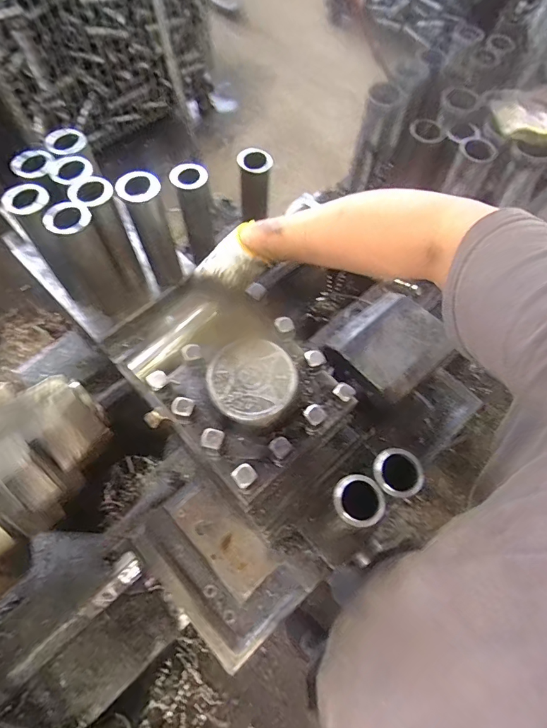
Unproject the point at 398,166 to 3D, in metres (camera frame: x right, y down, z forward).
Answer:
(0.226, -0.356, 0.769)

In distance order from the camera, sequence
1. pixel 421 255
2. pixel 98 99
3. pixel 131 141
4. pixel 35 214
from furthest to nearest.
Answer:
1. pixel 131 141
2. pixel 98 99
3. pixel 35 214
4. pixel 421 255

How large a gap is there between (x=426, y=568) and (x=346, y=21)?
278.0 cm

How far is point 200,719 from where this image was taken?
1.126 meters

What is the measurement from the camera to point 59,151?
51.5cm

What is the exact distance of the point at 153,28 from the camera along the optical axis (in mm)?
1676

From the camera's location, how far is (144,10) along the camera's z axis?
1.616 meters

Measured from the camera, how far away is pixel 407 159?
73.9cm

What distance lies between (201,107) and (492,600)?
96.14 inches

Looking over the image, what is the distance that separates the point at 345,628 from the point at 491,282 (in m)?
0.346

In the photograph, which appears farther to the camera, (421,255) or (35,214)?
(35,214)

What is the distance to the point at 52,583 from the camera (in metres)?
0.532

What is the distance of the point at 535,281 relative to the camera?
0.278 meters

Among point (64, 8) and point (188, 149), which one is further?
point (188, 149)

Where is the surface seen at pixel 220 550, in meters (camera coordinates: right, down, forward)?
(-0.066, 0.231, 0.528)

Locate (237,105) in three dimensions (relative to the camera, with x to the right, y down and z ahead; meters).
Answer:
(-0.181, -1.312, 2.160)

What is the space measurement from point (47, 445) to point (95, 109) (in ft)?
6.045

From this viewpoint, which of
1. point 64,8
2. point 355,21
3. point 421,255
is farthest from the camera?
point 355,21

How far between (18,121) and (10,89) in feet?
0.415

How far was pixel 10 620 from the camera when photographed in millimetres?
510

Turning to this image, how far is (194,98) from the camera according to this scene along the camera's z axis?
212.0 centimetres

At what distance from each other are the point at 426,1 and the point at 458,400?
220.7 centimetres

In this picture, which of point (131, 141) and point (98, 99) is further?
point (131, 141)
